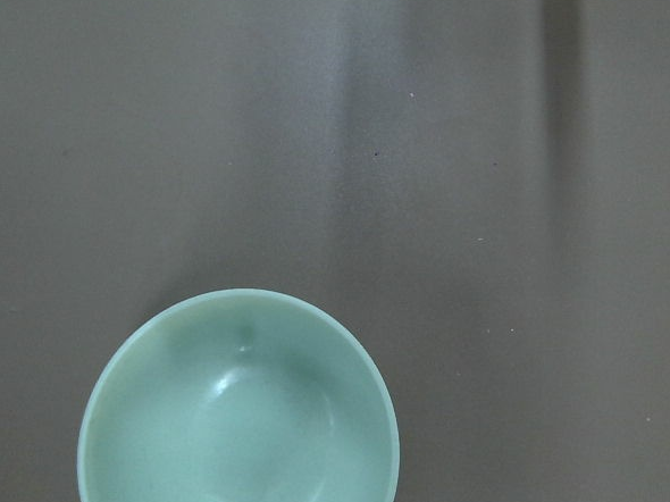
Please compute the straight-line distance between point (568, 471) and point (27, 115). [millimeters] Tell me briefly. Taking depth into account, point (568, 471) and point (27, 115) are 364 millimeters apart.
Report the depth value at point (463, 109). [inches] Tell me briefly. The camera sees point (463, 109) at a depth of 12.4 inches.
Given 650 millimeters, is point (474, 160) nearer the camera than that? Yes
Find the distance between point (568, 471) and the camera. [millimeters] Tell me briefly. Looking through the camera, point (568, 471) is about 271 millimeters away.
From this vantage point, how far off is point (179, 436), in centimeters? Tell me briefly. In camera coordinates, point (179, 436) has a depth of 26.4 centimeters.
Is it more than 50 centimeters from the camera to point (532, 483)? No
